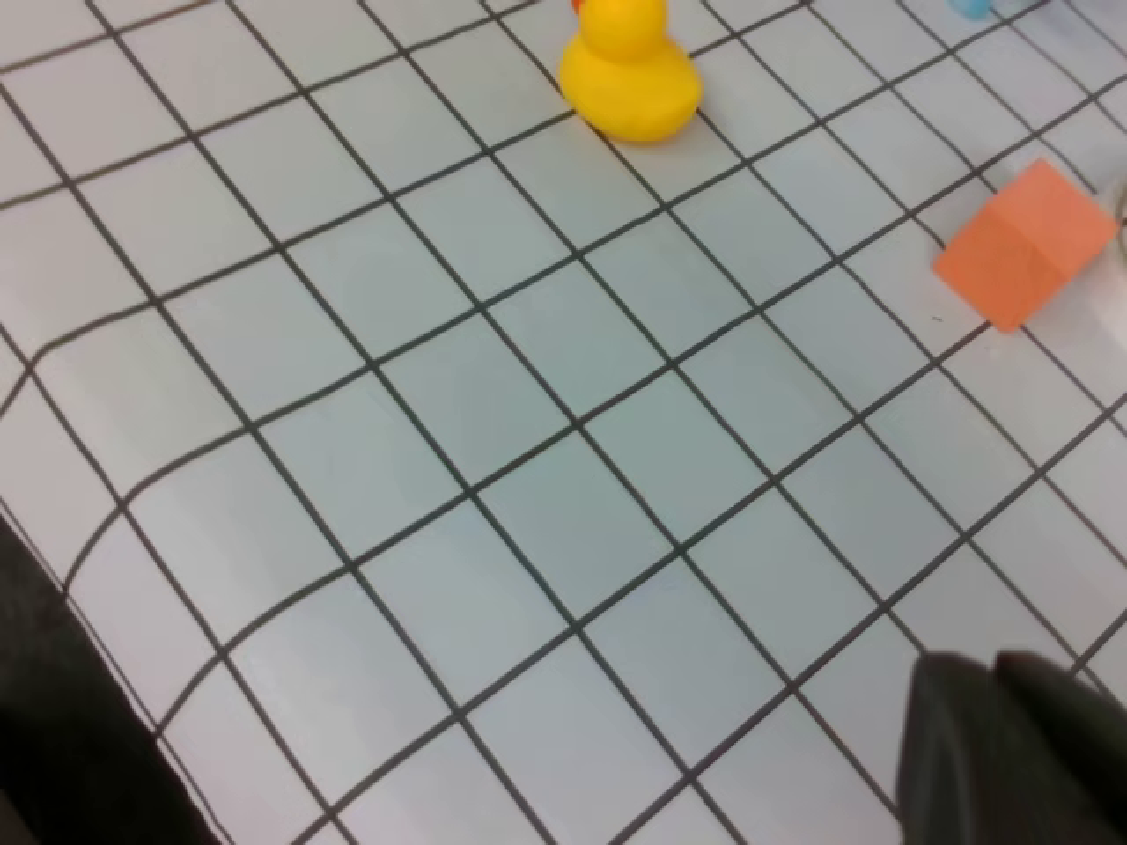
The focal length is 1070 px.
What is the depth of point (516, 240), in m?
0.343
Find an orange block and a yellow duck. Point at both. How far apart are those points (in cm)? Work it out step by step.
Orange block: pixel (1025, 247), depth ≈ 34.8 cm
Yellow duck: pixel (629, 73), depth ≈ 35.7 cm
Offset in the image plane ≈ 14.0 cm
Depth offset = 35.7 - 34.8 = 0.9 cm
Distance = √(offset in the image plane² + depth offset²) = √(14.0² + 0.9²) = 14.0 cm
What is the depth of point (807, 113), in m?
0.400
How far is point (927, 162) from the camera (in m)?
0.404
